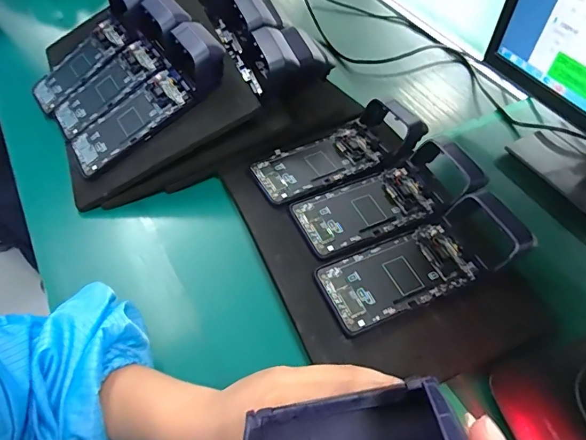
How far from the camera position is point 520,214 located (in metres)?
0.553

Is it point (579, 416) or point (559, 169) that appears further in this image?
point (559, 169)

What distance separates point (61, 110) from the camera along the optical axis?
0.567 m

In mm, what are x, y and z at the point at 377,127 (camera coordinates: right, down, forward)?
(119, -131, 593)

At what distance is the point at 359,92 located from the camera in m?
0.740

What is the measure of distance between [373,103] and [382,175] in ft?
0.372

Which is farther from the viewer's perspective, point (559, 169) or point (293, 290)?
point (559, 169)

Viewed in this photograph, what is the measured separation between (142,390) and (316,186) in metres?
0.293

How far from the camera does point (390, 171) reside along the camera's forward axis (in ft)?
1.702

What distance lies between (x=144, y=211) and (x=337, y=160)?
0.248 m

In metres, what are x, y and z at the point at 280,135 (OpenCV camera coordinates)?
(-0.015, -0.108, 0.538)

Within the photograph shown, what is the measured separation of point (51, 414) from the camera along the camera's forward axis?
284 millimetres

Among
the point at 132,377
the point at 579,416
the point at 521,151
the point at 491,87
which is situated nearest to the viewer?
the point at 132,377

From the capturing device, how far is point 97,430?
275mm

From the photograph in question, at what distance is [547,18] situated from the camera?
51.7 cm

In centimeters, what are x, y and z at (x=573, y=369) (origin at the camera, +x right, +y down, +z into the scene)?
(25.1, 13.4, 37.5)

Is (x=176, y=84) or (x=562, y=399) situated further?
(x=176, y=84)

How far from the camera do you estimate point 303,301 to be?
0.415 meters

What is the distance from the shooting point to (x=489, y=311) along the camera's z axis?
16.33 inches

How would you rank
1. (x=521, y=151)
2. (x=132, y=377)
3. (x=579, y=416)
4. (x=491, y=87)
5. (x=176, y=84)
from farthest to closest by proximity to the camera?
(x=491, y=87) → (x=521, y=151) → (x=176, y=84) → (x=579, y=416) → (x=132, y=377)

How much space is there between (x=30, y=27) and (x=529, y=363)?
910 millimetres

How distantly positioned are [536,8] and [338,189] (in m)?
0.340
